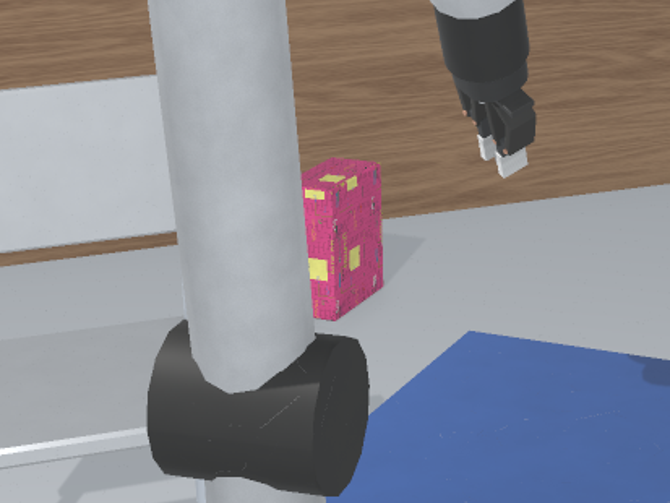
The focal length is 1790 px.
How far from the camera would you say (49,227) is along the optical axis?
8.917 feet

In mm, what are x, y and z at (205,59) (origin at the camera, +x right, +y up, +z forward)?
(-66, 98, 920)

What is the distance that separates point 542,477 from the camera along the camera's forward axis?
53.17 inches

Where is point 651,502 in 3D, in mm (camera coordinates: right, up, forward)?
(232, -184, 1306)

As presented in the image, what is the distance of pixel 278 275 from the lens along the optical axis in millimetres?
977

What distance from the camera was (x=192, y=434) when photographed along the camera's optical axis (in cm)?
101.2

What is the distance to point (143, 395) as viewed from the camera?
2.538m

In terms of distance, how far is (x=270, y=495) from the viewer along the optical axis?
102.5 cm

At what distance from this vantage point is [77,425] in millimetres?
2442

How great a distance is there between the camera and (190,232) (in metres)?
0.971

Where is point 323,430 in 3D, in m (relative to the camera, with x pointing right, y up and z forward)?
(-0.006, -0.101, 1.001)

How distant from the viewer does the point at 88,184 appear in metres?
2.716
